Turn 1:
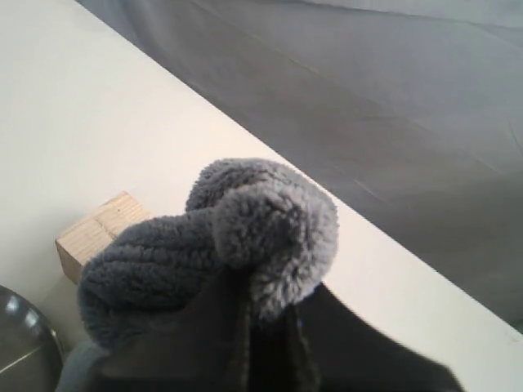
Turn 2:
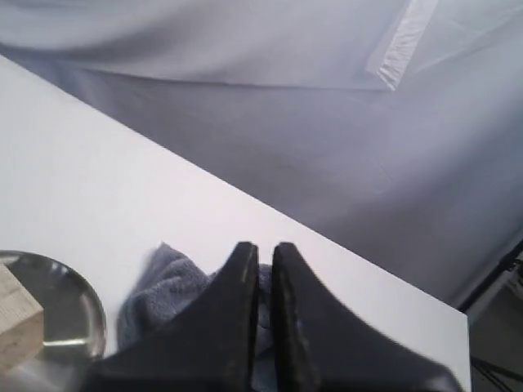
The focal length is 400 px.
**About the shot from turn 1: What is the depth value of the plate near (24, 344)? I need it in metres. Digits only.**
0.383

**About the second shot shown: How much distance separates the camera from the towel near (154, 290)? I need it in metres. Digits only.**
0.538

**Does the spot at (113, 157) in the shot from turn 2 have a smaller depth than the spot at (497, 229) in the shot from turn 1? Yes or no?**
Yes.

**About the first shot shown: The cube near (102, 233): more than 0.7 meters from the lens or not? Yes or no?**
No.

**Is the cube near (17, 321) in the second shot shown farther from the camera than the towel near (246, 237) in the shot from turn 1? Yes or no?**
Yes.

